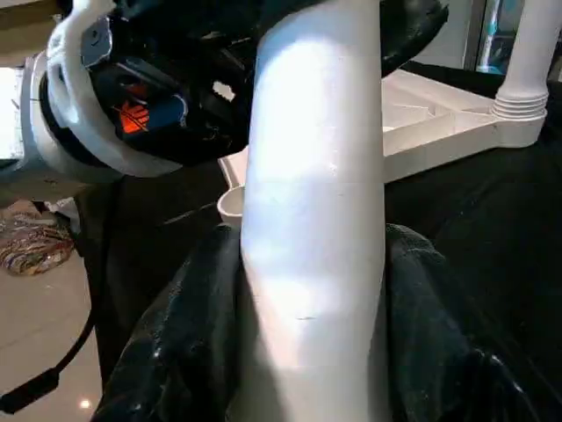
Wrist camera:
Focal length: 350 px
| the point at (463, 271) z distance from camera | 27.1 cm |
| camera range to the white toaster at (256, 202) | white toaster not visible |
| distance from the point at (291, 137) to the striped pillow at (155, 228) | not found |
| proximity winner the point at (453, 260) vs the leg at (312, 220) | the leg at (312, 220) |
